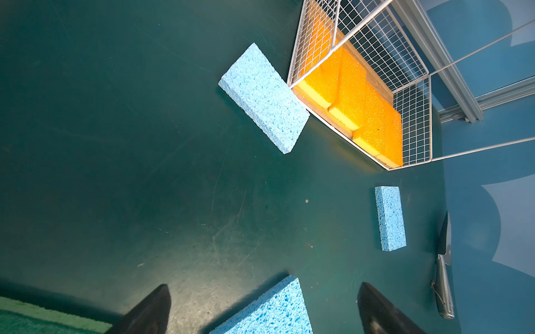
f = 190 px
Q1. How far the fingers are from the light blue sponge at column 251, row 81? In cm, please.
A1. 20.6 centimeters in a straight line.

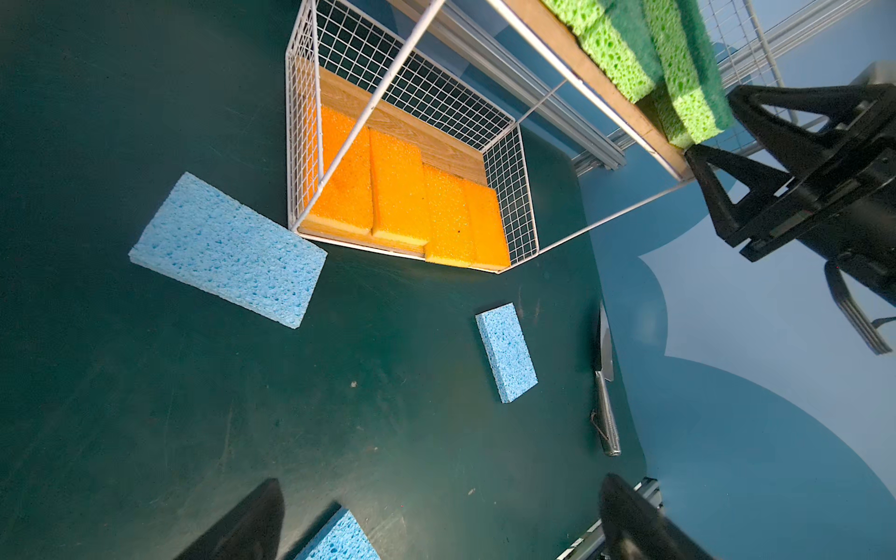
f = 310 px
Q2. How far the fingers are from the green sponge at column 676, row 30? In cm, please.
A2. 26.3 centimeters in a straight line.

